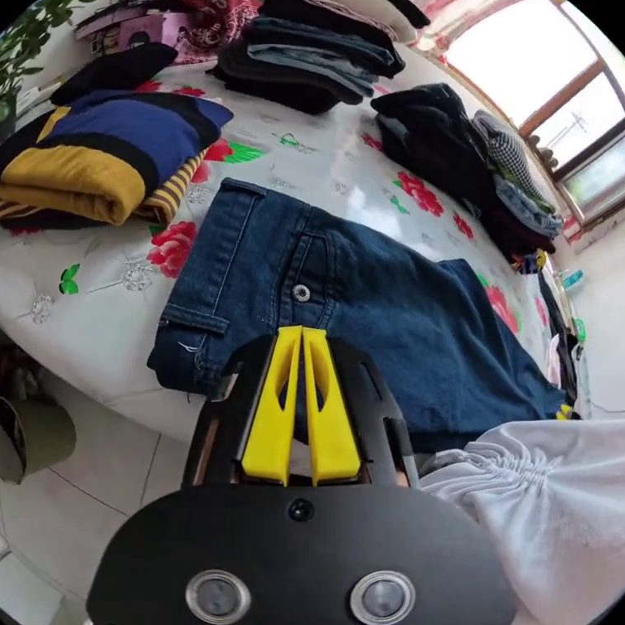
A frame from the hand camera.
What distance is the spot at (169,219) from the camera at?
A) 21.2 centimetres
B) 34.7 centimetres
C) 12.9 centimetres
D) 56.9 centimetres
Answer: A
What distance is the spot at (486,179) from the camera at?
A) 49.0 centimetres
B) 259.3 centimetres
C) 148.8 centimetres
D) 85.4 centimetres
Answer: A
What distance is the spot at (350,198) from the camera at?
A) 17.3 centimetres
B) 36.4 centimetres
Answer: B
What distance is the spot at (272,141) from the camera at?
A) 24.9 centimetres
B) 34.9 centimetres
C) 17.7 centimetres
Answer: B
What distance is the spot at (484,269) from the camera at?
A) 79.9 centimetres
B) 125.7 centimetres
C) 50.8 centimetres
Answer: C
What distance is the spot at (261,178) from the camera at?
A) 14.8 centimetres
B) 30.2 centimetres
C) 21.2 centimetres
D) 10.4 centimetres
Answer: B
